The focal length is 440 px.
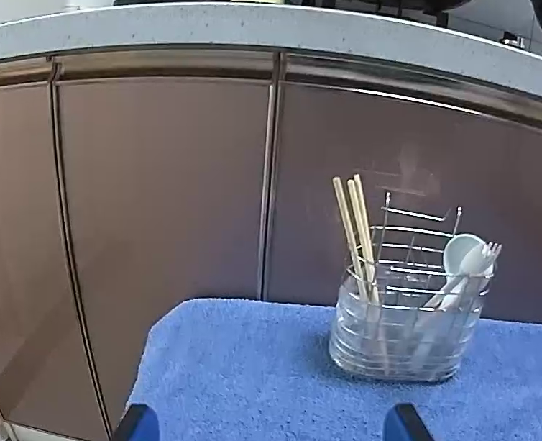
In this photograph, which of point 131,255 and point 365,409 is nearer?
point 365,409

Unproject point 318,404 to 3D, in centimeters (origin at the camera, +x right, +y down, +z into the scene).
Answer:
(4.5, 16.9, 38.1)

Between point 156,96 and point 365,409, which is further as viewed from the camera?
point 156,96

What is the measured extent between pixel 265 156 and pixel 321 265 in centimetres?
14.5

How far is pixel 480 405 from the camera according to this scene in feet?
1.25

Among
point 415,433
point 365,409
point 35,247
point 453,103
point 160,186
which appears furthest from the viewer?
point 35,247

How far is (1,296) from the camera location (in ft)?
1.91

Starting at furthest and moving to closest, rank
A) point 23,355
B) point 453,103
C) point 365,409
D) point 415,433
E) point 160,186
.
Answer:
point 23,355, point 160,186, point 453,103, point 365,409, point 415,433

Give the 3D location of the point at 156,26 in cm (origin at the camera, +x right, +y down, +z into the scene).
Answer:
(-11.7, -20.5, 41.8)

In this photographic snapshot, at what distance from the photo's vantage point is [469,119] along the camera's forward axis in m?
0.43

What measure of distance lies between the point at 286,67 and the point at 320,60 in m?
0.04

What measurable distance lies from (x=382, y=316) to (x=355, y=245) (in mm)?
67

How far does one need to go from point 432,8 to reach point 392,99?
34.4 centimetres

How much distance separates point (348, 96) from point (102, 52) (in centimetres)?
26.9

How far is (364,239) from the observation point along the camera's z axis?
405 millimetres

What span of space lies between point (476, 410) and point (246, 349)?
24.8 cm

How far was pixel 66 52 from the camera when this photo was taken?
1.442ft

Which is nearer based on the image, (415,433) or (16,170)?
(415,433)

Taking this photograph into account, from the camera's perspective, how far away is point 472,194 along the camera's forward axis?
0.47m

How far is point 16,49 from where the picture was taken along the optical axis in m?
0.43

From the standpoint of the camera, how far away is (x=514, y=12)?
852mm

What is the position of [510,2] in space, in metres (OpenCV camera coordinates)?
(0.553, -0.541, 0.843)

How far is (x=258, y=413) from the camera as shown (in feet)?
1.21
